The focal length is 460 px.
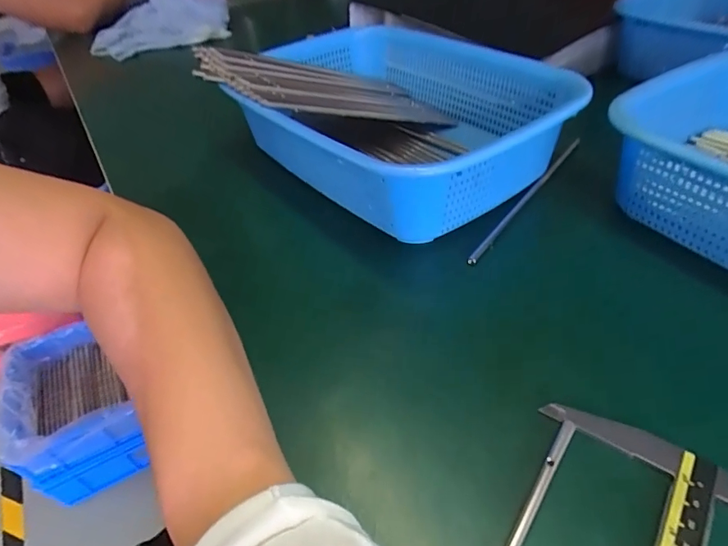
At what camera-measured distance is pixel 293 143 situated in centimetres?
33.4

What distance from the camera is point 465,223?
1.116 ft

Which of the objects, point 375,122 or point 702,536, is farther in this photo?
point 375,122

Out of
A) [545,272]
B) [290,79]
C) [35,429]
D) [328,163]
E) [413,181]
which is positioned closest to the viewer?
[413,181]

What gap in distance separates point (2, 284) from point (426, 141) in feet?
1.09

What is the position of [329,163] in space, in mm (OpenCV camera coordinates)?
(-24, -74, 313)

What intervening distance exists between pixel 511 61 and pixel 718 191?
187 millimetres

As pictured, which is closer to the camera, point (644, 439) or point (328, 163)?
point (644, 439)

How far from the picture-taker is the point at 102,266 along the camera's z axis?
0.24 m

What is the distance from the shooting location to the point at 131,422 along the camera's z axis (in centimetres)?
88.4

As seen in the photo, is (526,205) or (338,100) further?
(338,100)

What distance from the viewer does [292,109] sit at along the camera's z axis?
34.6 centimetres

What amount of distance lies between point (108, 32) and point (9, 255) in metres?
0.57

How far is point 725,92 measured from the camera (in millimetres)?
354

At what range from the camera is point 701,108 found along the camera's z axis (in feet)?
1.19

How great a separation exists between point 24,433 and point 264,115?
0.78 meters

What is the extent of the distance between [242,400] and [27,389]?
925 mm

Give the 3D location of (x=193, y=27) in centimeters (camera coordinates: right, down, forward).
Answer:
(-23.2, -33.5, 63.0)

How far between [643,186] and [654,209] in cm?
1.8

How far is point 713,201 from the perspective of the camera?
10.71 inches

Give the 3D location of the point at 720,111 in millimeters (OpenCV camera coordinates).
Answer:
(283, -128, 366)

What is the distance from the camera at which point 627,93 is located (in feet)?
1.06

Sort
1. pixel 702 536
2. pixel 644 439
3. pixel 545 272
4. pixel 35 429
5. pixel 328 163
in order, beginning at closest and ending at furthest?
1. pixel 702 536
2. pixel 644 439
3. pixel 328 163
4. pixel 545 272
5. pixel 35 429
